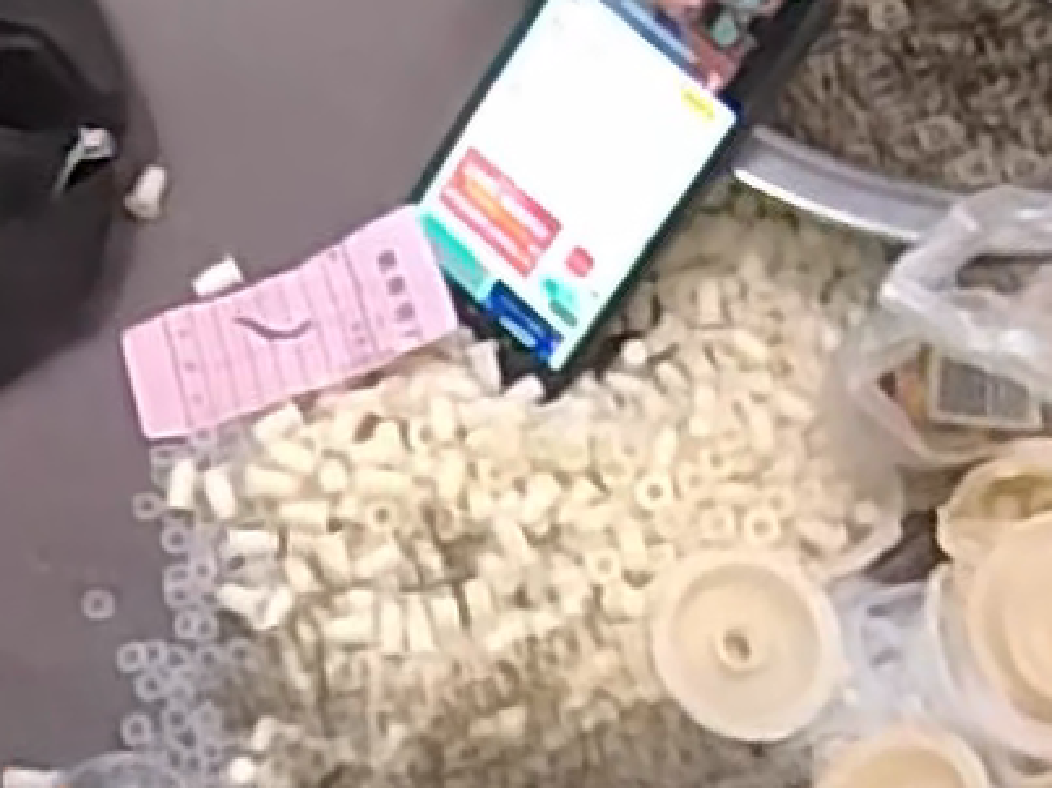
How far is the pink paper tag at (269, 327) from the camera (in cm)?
59.8
